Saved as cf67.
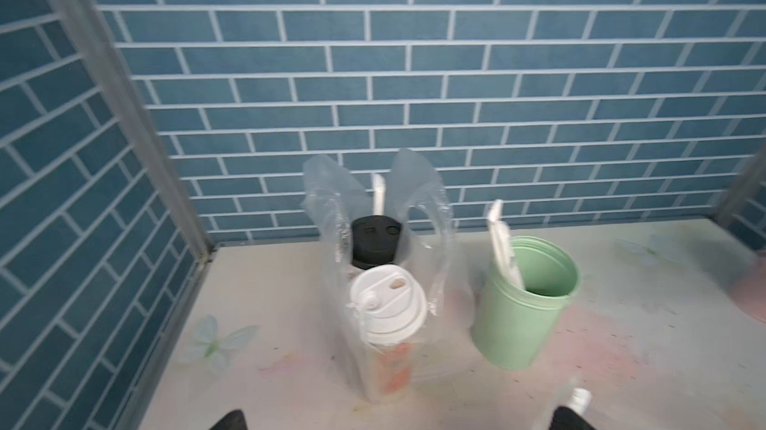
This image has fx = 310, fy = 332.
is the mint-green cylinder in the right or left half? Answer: Right
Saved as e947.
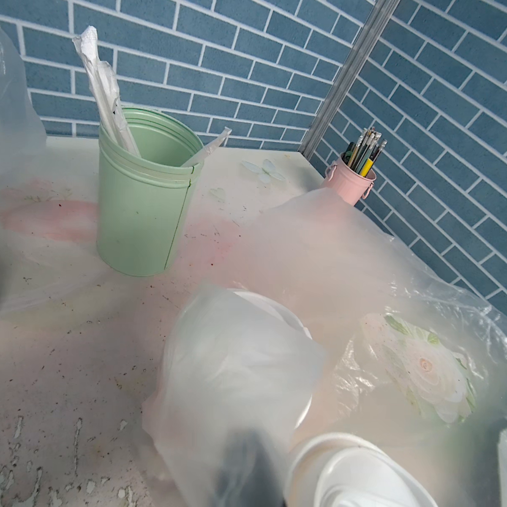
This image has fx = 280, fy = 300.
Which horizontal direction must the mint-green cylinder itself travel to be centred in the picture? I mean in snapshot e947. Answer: Right
